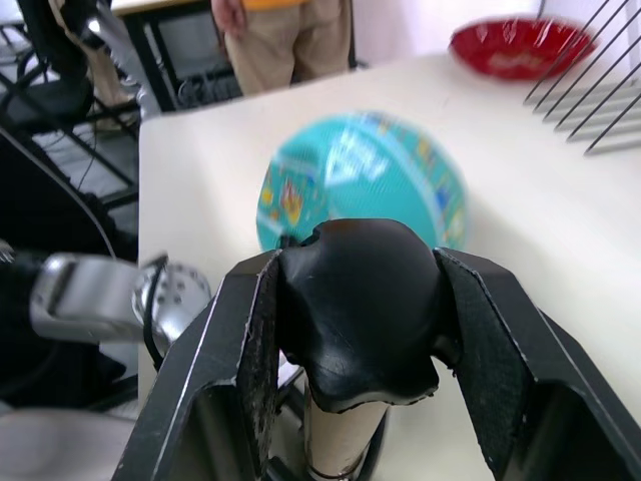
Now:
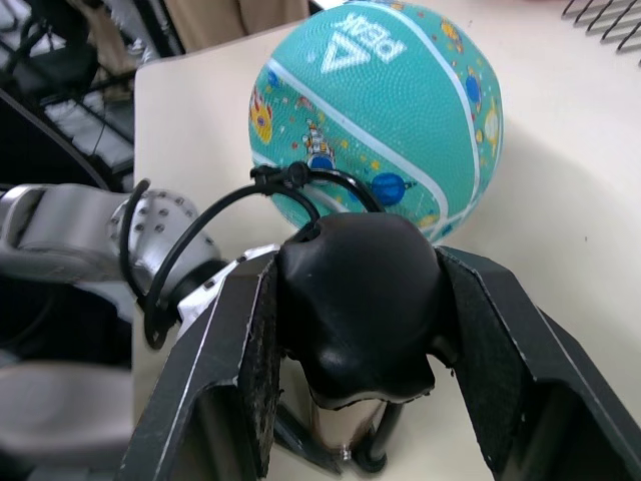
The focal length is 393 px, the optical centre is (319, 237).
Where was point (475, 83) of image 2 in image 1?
[444, 190]
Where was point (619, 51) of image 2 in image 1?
[569, 139]
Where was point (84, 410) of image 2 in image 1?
[78, 455]
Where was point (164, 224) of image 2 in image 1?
[181, 296]
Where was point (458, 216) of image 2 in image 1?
hidden
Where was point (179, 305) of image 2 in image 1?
hidden
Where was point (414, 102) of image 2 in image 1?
[394, 208]
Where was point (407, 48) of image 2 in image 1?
[390, 164]
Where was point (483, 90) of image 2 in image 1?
[450, 195]
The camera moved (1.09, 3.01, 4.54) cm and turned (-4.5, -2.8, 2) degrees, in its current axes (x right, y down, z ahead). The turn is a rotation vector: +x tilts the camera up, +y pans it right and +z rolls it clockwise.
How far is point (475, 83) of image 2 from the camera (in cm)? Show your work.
Same point in image 1: (444, 190)
Lens distortion: small
With the camera's turn undone = (444, 190) rotated by (4.5, 2.8, -2) degrees = (465, 152)
Shift in y = 152 - 83 = 69 px
Pixels from centre = 152 - 237 = -85 px
Depth = (focal length * move down - pixels from centre * move ahead) / shift = (393 * 3.01 - (-85) * 4.54) / 69 = (1182.93 - (-385.9)) / 69 = 1568.83 / 69 = 22.7 cm
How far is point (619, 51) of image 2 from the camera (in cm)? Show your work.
Same point in image 1: (569, 139)
Lens distortion: too large to triangulate
Depth by eye ≈ 43.1 cm
